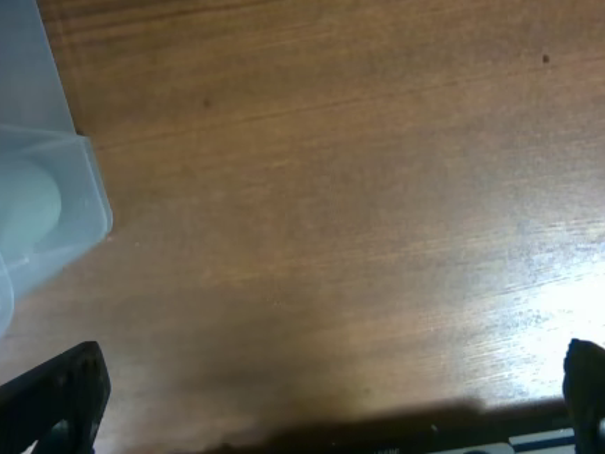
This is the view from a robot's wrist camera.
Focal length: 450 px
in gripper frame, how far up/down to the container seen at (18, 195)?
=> Move 3.6 cm down.
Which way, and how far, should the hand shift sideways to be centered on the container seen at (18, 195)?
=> 18.5 cm left, approximately.
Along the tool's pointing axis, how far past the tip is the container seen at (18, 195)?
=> Approximately 17.2 cm.
